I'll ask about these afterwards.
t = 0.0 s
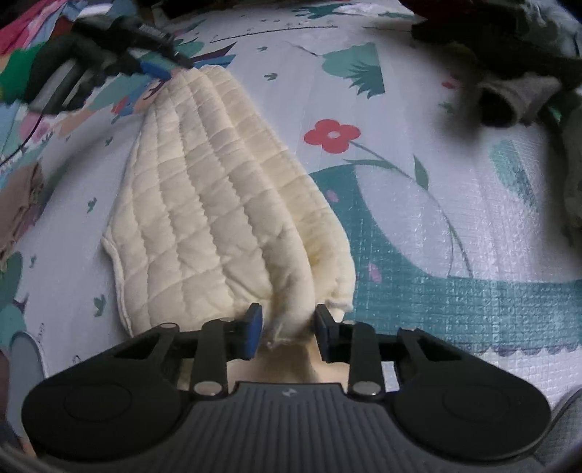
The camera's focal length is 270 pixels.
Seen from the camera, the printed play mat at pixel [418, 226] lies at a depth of 20.0 centimeters.
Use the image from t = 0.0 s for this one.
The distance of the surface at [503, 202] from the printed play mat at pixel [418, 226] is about 10.3 centimeters.
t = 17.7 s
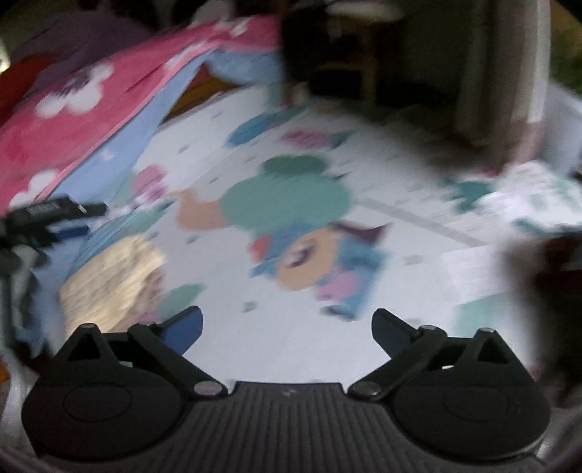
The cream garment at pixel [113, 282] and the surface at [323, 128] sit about 87.4 centimeters from each other.
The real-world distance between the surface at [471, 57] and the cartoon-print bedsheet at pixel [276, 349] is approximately 96.5 centimeters.
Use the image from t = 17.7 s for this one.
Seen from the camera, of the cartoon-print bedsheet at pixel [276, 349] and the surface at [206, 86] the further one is the surface at [206, 86].
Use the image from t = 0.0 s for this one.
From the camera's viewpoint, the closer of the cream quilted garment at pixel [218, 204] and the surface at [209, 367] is the surface at [209, 367].
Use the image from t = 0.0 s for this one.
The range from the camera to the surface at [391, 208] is 21.1 centimeters.
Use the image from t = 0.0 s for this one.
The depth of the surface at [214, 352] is 7.2 centimeters.
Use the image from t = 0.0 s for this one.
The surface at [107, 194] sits 28.0 centimeters from the camera.
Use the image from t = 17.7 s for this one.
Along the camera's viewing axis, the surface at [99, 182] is 58.3 centimeters out.
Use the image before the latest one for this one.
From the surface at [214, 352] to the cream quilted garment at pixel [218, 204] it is 13.1 centimeters.
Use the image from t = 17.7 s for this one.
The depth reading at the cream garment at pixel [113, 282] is 47.1 centimeters.
